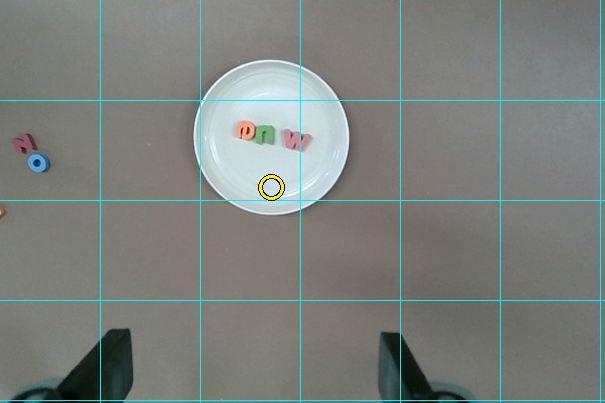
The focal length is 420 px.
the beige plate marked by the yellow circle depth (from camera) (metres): 0.58
